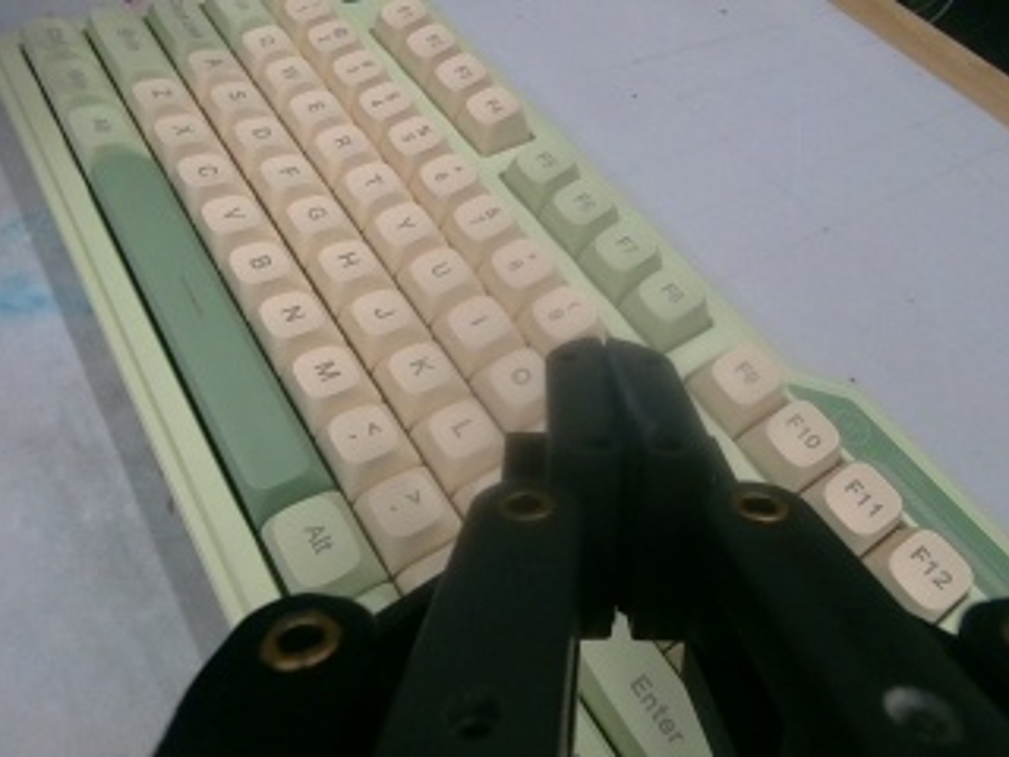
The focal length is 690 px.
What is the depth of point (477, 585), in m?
0.062
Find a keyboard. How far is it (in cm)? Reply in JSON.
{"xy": [351, 238], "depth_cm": 18.2}
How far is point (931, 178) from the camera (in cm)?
29.7
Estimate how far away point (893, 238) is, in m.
0.269
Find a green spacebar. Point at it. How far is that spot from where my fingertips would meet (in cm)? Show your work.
Where the fingertips would meet: pixel (601, 418), depth ≈ 11.2 cm
Green spacebar: pixel (253, 430), depth ≈ 14.7 cm
Ahead = object depth - fingertip depth = 14.7 - 11.2 = 3.5 cm
Right of the fingertips ≈ -7.2 cm
Down from the fingertips ≈ 0.5 cm
Straight-line distance = √(ahead² + right² + down²) = √(3.5² + (-7.2)² + 0.5²) = 8.0 cm
